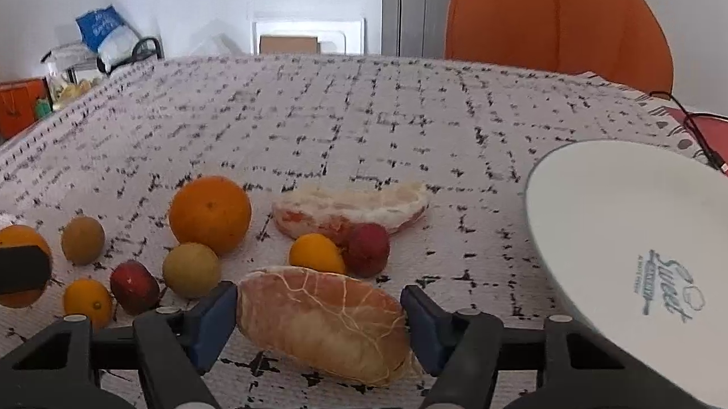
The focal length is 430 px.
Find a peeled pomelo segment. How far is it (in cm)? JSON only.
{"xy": [326, 327], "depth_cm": 12.4}
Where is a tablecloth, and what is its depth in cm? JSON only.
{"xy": [366, 110], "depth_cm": 35.0}
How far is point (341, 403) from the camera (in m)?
0.14
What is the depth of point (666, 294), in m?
0.16
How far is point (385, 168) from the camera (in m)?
0.27
